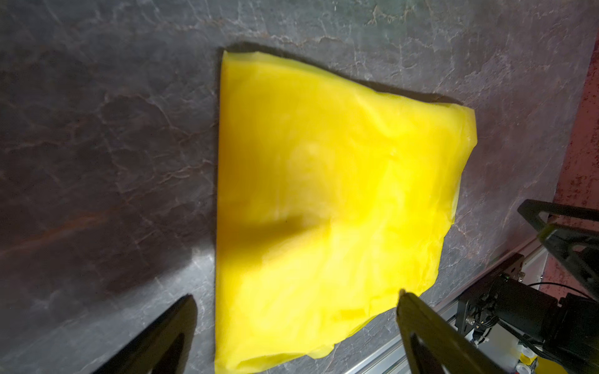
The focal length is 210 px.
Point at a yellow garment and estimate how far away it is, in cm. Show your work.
Position in the image: (342, 161)
Endpoints: (342, 339), (349, 81)
Size in pixels = sqrt((349 - 342)^2 + (339 - 81)^2) = 258 px
True size ≈ 17.7 cm
Distance from the camera = focal length * true size / size in pixels = 210 * 17.7 / 258 = 14.4 cm
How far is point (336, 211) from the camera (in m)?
0.141
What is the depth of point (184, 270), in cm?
11.6
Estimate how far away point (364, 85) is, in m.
0.149
